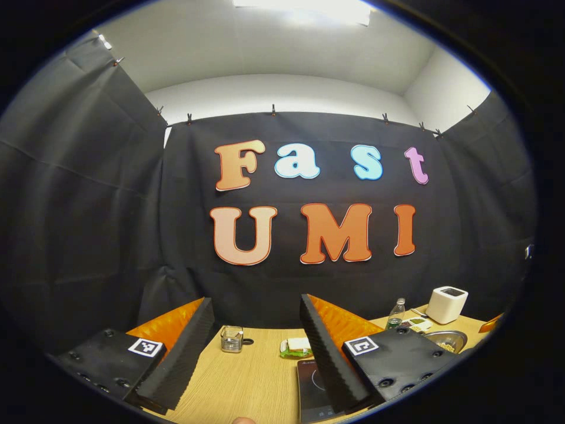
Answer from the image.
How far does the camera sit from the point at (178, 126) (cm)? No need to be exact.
100 cm

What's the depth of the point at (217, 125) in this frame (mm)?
1021 mm

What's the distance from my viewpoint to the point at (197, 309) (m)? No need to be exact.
0.11 m

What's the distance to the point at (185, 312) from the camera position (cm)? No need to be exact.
10 cm

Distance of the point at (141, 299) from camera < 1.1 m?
yes

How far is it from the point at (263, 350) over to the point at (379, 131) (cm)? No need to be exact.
149 cm

